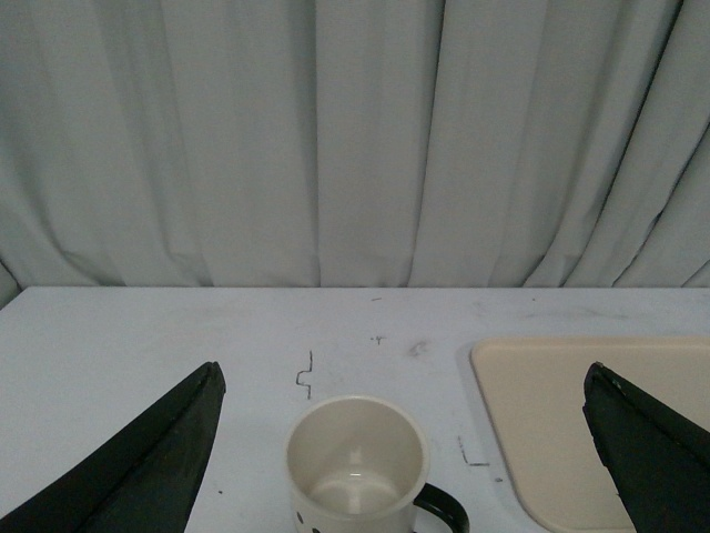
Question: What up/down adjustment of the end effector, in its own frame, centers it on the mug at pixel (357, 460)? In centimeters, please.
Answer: Down 24.2 centimeters.

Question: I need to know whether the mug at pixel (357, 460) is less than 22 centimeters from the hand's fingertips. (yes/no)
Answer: No.

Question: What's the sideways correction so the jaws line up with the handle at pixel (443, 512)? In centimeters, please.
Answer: Right 4.5 centimeters.

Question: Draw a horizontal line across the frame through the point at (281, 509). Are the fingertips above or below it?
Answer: Above.

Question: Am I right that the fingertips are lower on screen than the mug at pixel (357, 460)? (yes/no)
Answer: No.

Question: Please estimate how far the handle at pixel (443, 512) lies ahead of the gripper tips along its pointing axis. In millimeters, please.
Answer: 81 millimeters.

